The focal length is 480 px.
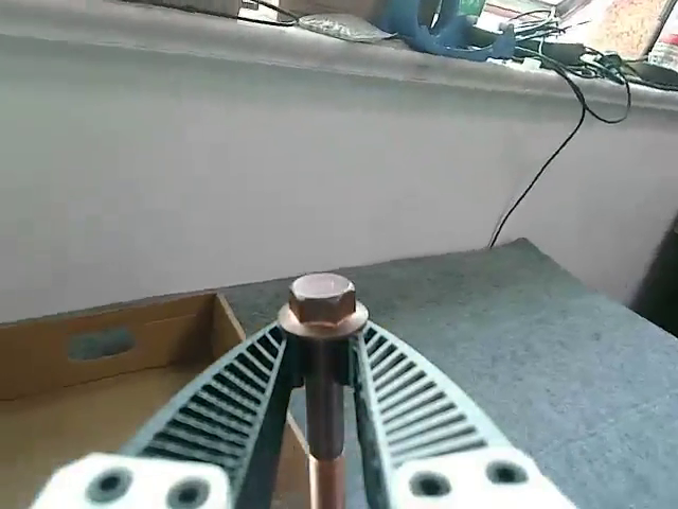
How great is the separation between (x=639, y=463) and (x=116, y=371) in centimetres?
46.9

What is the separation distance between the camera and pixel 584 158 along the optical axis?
0.784 meters

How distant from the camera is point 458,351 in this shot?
1.736 ft

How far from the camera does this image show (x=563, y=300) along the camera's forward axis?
66.7cm

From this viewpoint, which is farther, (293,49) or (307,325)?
(293,49)

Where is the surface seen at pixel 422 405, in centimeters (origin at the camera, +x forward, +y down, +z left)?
(9.4, 3.0, -1.6)

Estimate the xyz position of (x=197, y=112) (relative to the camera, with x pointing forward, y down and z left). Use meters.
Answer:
(0.465, -0.135, 0.137)

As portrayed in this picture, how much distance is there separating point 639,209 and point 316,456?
3.312 ft

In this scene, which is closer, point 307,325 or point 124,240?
point 307,325

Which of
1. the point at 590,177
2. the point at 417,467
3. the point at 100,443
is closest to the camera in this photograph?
the point at 417,467

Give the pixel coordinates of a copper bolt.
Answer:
(321, 350)

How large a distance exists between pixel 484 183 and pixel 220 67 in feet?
1.378

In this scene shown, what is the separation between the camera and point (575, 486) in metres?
0.381

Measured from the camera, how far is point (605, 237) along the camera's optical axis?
0.927 metres

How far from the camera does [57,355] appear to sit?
1.361 feet

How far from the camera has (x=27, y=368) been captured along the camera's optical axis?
1.318 ft

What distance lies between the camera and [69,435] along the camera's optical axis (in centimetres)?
38.0

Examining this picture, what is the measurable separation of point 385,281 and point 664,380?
33.9 centimetres
